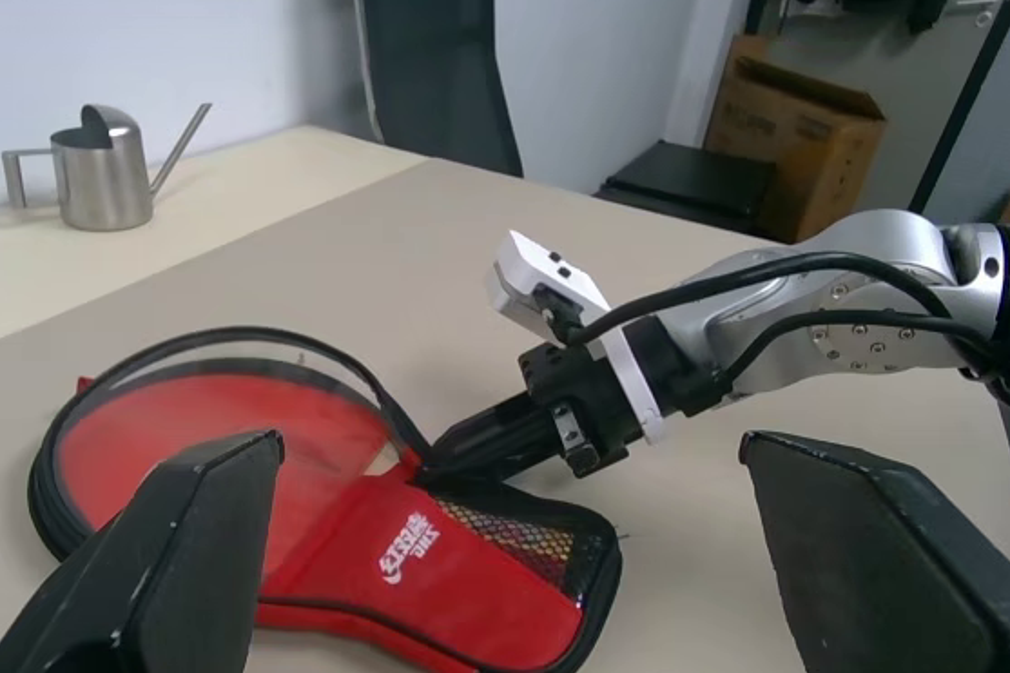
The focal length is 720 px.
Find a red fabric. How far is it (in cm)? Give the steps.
Location: (466, 597)
Edge pixels: (317, 530), (579, 612)
Apparent span = √((579 - 317)² + (612 - 530)²) = 275 px
Physical span ≈ 11.3 cm
Depth = focal length × physical span / apparent span = 720 × 11.3 / 275 = 29.6 cm
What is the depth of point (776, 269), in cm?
27.8
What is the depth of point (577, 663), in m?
0.267
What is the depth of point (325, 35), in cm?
88.1
